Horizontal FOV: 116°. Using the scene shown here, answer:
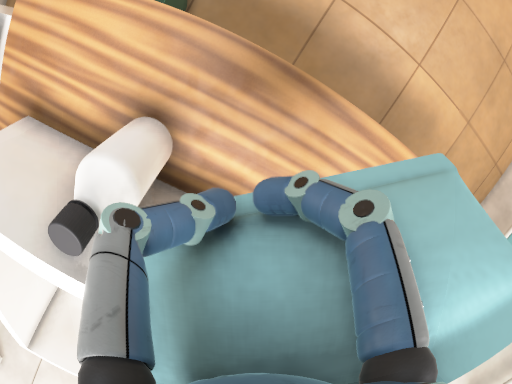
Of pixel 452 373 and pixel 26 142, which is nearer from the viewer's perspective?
pixel 452 373

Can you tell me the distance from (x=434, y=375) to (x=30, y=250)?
0.216 m

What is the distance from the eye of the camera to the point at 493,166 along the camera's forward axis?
1071 mm

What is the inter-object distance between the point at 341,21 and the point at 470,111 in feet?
2.660

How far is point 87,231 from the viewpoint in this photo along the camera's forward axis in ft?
0.402

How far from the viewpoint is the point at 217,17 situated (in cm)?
76.3

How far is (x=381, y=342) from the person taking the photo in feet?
0.144

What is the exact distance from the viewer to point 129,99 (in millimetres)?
217

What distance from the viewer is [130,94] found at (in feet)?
0.703

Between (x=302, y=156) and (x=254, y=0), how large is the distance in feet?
2.653

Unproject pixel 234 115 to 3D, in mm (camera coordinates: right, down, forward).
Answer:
(-20, -72, 230)

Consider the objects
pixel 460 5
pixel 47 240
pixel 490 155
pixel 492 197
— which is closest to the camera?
pixel 47 240

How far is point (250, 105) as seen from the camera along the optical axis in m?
0.225

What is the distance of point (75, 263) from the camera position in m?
0.142

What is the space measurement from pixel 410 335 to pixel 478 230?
0.087 metres

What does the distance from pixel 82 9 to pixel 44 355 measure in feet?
1.945

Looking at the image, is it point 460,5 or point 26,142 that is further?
point 460,5

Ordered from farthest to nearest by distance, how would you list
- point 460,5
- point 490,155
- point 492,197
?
point 492,197
point 490,155
point 460,5

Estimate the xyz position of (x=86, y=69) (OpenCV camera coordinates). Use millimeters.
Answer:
(-171, -124, 196)

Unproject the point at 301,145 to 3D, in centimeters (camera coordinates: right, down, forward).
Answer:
(4.5, -4.6, 24.6)

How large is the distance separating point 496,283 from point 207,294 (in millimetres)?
127

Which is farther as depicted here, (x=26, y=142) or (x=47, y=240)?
(x=26, y=142)

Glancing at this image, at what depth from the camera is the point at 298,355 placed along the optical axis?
2.96 inches
